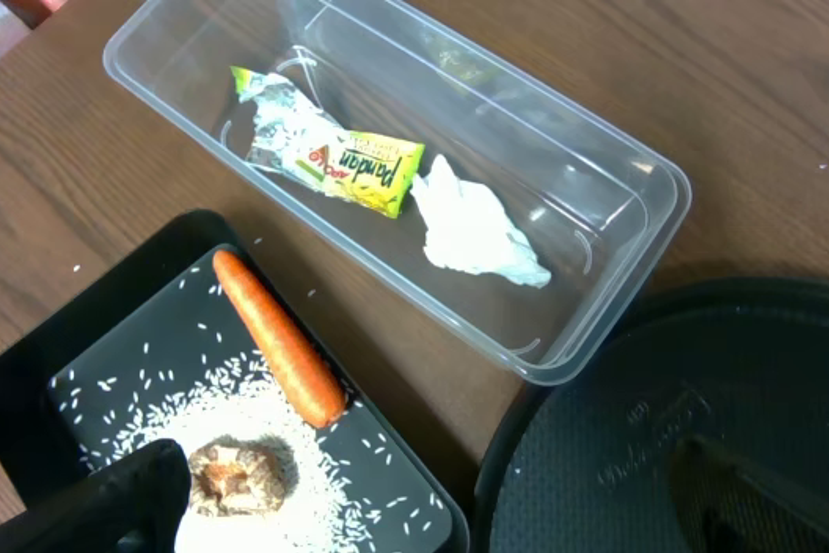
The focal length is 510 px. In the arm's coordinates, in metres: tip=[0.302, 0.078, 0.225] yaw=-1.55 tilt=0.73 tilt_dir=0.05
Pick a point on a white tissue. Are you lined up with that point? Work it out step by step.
White tissue: pixel (476, 244)
Where the gripper would land, going straight down: (436, 436)
Error right in the image ≈ 0.024 m
Error up in the image ≈ 0.114 m
Image right, in the arm's axes = (cos(yaw), sin(yaw)) = (cos(-1.55), sin(-1.55)) = (0.021, -1.000)
Image up, in the arm's axes = (-sin(yaw), cos(yaw)) = (1.000, 0.021)
Move = error right * image right + error up * image up = 0.024 * (0.021, -1.000) + 0.114 * (1.000, 0.021) = (0.115, -0.022) m
Target = tip + move = (0.302, 0.078) + (0.115, -0.022) = (0.417, 0.056) m
Length of the move = sqrt(0.115^2 + (-0.022)^2) = 0.117 m
Lined up (within 0.02 m)? 0.117 >= 0.02, so no
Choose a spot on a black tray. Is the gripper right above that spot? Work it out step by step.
Black tray: pixel (137, 305)
Where the gripper would land, going straight down: (436, 436)
Error right in the image ≈ -0.204 m
Error up in the image ≈ 0.082 m
Image right, in the arm's axes = (cos(yaw), sin(yaw)) = (cos(-1.55), sin(-1.55)) = (0.021, -1.000)
Image up, in the arm's axes = (-sin(yaw), cos(yaw)) = (1.000, 0.021)
Move = error right * image right + error up * image up = -0.204 * (0.021, -1.000) + 0.082 * (1.000, 0.021) = (0.078, 0.206) m
Target = tip + move = (0.302, 0.078) + (0.078, 0.206) = (0.380, 0.284) m
Length of the move = sqrt(0.078^2 + 0.206^2) = 0.220 m
Lined up (within 0.02 m)? 0.220 >= 0.02, so no
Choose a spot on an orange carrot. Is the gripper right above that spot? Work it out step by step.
Orange carrot: pixel (305, 377)
Where the gripper would land, going straight down: (436, 436)
Error right in the image ≈ -0.078 m
Error up in the image ≈ 0.033 m
Image right, in the arm's axes = (cos(yaw), sin(yaw)) = (cos(-1.55), sin(-1.55)) = (0.021, -1.000)
Image up, in the arm's axes = (-sin(yaw), cos(yaw)) = (1.000, 0.021)
Move = error right * image right + error up * image up = -0.078 * (0.021, -1.000) + 0.033 * (1.000, 0.021) = (0.031, 0.079) m
Target = tip + move = (0.302, 0.078) + (0.031, 0.079) = (0.333, 0.157) m
Length of the move = sqrt(0.031^2 + 0.079^2) = 0.085 m
Lined up (within 0.02 m)? 0.085 >= 0.02, so no
